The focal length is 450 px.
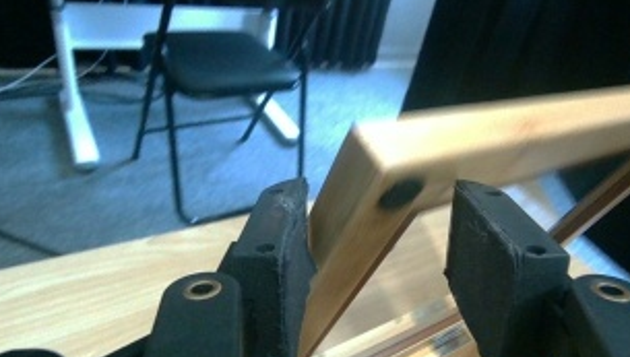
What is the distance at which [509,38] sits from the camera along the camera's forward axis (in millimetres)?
1396

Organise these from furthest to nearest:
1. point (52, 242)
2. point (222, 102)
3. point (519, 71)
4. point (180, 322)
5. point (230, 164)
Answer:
point (222, 102) > point (230, 164) > point (519, 71) > point (52, 242) > point (180, 322)

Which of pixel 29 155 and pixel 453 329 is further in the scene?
pixel 29 155

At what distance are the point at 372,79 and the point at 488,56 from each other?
1.140 meters

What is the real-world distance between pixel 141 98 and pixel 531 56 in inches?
58.49

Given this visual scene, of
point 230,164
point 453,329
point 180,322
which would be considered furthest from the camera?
point 230,164

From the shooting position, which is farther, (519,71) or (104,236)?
(519,71)

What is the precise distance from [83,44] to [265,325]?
1.812m

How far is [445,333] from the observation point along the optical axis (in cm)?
33.1

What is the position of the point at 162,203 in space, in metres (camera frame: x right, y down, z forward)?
(-0.470, 0.078, 1.409)

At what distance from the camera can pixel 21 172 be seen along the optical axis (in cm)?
141.5

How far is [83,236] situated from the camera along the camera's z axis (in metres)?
1.251

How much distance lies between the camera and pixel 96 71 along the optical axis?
78.93 inches

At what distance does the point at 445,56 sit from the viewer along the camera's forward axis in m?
1.425

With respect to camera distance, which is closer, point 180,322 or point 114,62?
point 180,322

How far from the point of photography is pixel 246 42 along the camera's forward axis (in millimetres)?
1422

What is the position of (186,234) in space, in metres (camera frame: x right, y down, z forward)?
(-0.133, 0.059, 0.474)

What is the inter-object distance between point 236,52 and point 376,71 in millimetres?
1461

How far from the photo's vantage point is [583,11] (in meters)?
1.270

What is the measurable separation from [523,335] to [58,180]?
157.0cm

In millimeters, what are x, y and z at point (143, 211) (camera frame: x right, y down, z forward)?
(-512, 101, 1368)

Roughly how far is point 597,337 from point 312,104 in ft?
6.929

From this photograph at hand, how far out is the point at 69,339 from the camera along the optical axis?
14.07 inches
